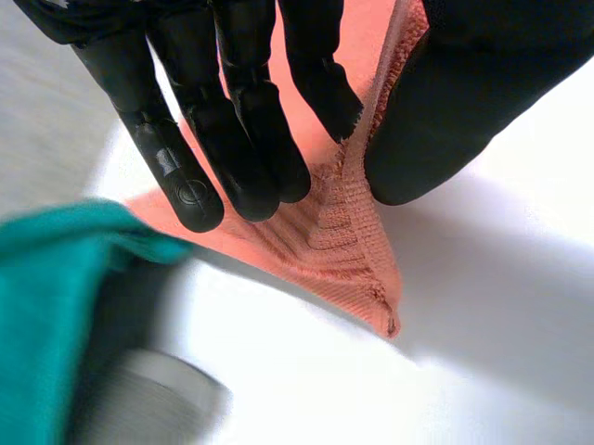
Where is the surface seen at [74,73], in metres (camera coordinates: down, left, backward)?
(-0.266, 0.389, -0.629)

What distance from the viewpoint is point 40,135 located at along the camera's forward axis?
0.614 m

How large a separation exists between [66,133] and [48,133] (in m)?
0.026

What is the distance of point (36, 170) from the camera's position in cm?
62.0

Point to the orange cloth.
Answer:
(344, 241)

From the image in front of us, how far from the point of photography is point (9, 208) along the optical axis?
1.985 feet

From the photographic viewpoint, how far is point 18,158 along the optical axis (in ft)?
1.969

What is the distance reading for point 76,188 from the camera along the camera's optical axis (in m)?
0.664

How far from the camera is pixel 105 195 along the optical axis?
1.959ft

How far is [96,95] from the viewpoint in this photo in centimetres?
65.8

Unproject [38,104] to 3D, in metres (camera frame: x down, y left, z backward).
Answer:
(-0.204, 0.434, -0.604)

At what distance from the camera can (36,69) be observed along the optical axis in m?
0.595

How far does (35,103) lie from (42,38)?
10.5 cm
